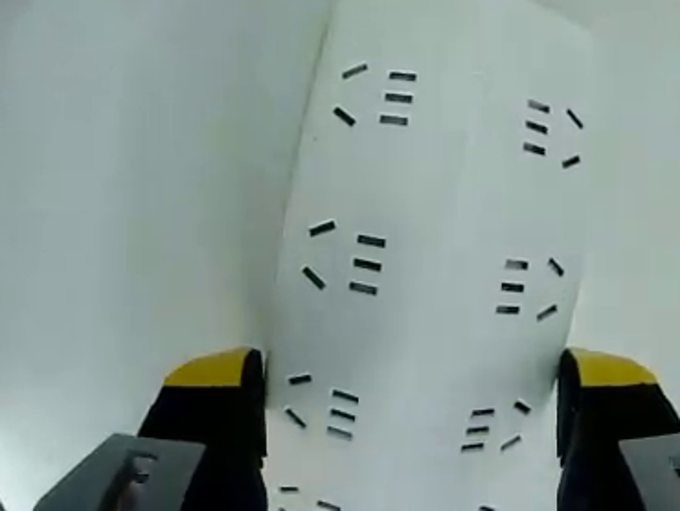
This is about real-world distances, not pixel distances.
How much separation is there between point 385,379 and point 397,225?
0.132 feet

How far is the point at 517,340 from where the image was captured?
96mm

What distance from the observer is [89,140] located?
0.14 metres

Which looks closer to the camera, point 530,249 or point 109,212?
point 530,249

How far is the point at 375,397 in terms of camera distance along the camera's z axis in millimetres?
99

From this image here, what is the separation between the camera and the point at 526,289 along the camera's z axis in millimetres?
94

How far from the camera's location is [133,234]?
0.14 metres

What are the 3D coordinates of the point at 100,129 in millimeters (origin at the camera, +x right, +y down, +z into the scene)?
(-108, -48, 142)

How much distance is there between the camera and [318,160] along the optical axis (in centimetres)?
10.2

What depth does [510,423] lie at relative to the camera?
99mm

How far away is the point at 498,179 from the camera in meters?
0.09

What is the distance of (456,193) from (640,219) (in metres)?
0.09

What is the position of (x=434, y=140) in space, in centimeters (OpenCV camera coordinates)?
(2.4, -2.9, 9.2)

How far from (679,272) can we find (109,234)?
0.24m

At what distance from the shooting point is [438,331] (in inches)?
3.73

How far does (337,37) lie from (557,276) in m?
0.09

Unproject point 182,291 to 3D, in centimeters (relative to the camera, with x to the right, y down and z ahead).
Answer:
(-6.2, 1.6, 14.4)

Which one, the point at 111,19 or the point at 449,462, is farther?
the point at 111,19

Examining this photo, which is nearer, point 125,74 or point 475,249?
point 475,249

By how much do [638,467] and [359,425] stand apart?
71 mm

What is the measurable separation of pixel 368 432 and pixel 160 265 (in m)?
0.10
